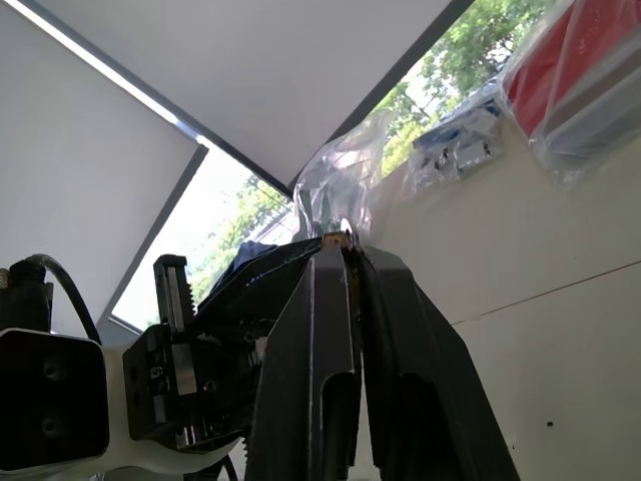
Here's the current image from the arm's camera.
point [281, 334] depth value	68 mm
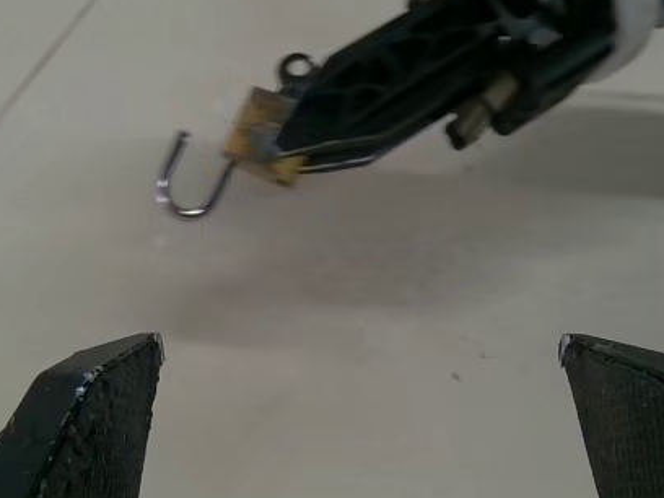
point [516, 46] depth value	185 mm
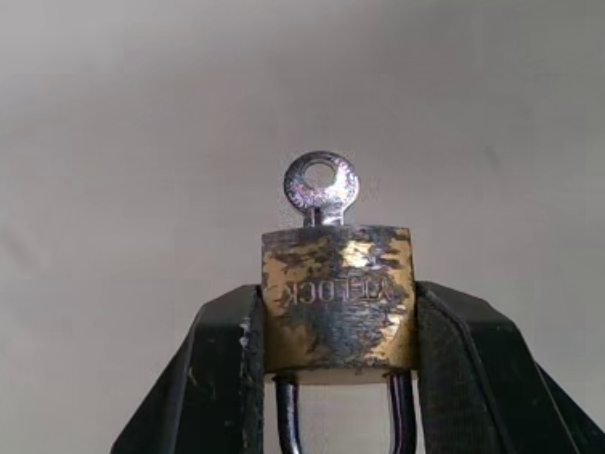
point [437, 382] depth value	83 mm
